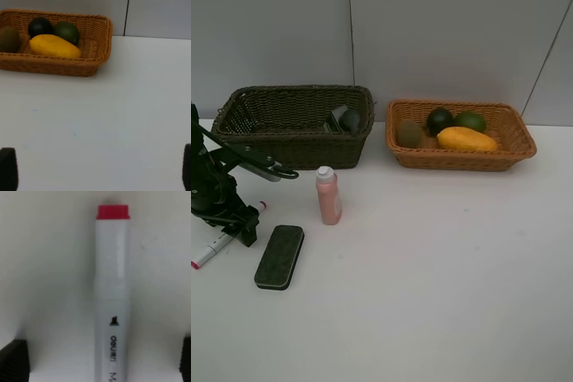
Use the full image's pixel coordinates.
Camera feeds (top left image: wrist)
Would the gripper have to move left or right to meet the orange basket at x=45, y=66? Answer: left
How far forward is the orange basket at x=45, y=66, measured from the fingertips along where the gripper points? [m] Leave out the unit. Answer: 0.422
